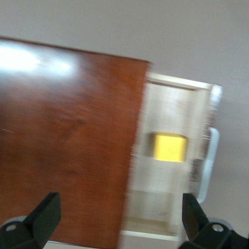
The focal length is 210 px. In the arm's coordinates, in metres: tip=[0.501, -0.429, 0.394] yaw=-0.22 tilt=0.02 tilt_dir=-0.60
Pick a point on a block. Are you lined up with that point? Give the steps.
Block: pixel (169, 146)
Going straight down, the gripper lands at: (125, 151)
Gap right in the image: about 0.084 m
Gap up in the image: about -0.005 m, ignoring height (the point only appears above the landing spot because of the viewpoint)
Image right, in the arm's axes = (cos(yaw), sin(yaw)) = (cos(-0.22), sin(-0.22)) = (0.976, -0.218)
Image up, in the arm's axes = (-sin(yaw), cos(yaw)) = (0.218, 0.976)
Move = gap right * image right + gap up * image up = 0.084 * (0.976, -0.218) + (-0.005) * (0.218, 0.976) = (0.081, -0.023) m
Target = tip + move = (0.501, -0.429) + (0.081, -0.023) = (0.582, -0.452) m
Length of the move = sqrt(0.081^2 + (-0.023)^2) = 0.084 m
Lined up (within 0.02 m)? 0.084 >= 0.02, so no
